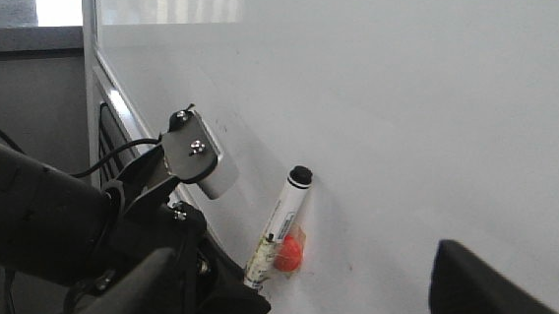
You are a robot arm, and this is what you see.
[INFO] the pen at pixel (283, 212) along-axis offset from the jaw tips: 7.5 inches
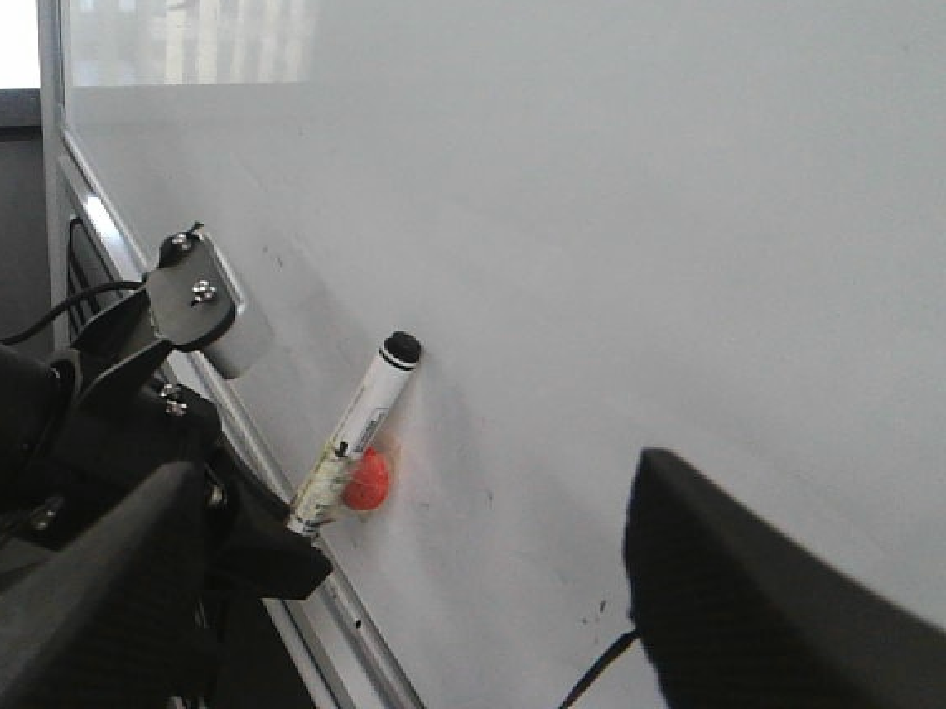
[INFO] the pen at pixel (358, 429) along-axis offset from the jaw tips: 7.4 inches
